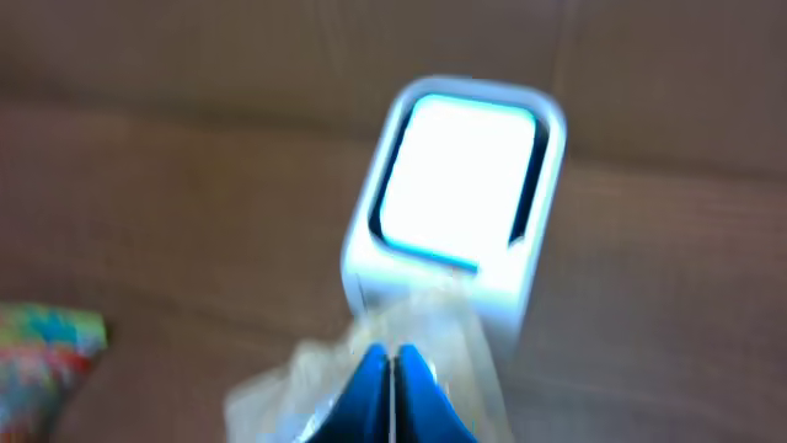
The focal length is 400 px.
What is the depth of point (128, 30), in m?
0.311
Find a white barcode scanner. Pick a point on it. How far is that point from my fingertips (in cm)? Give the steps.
Where the fingertips would meet: pixel (389, 366), depth ~ 9.5 cm
White barcode scanner: pixel (449, 222), depth ~ 18.2 cm
Ahead = object depth - fingertip depth = 18.2 - 9.5 = 8.7 cm
Right of the fingertips ~ 2.7 cm
Down from the fingertips ~ -3.4 cm
Total distance = sqrt(ahead**2 + right**2 + down**2) = sqrt(8.7**2 + 2.7**2 + (-3.4)**2) = 9.7 cm
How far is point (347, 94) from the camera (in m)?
0.297
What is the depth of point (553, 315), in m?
0.223
